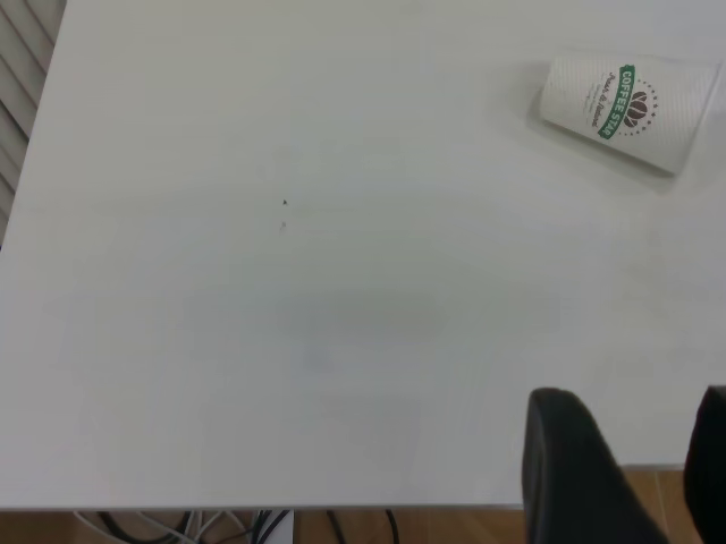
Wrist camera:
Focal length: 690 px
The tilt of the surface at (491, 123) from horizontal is 0 deg.
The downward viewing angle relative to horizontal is 63 deg.
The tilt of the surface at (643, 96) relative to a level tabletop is 39 deg.
